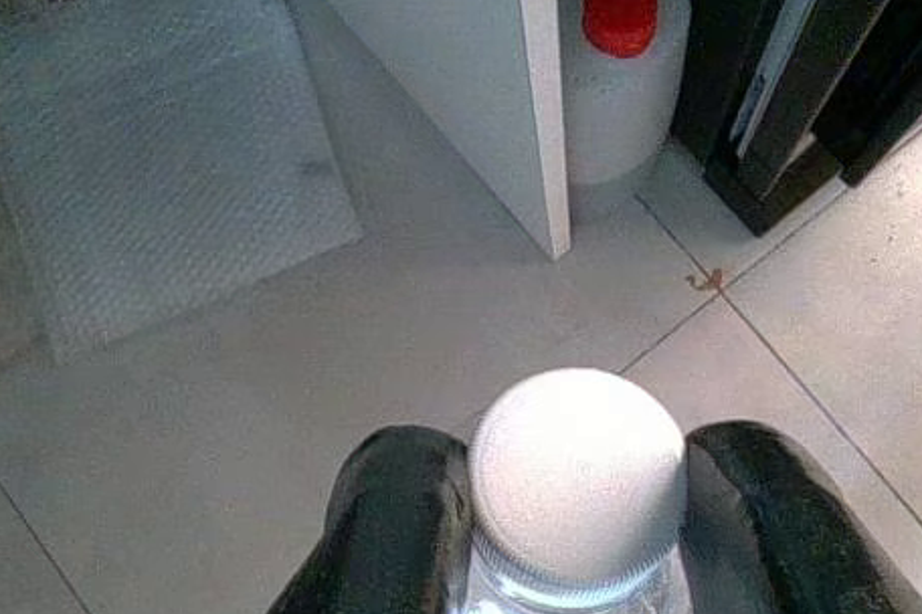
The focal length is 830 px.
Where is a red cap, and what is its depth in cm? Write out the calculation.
Pixel: (625, 43)
Opposite edges: (583, 14), (658, 14)
Size in the image = 658 - 583 = 75 px
Real size ≈ 4.2 cm
Distance from the camera = focal length × real size / size in the image = 830 × 4.2 / 75 = 46.5 cm
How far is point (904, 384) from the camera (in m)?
0.664
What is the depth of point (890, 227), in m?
0.680
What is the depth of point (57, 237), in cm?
73.1
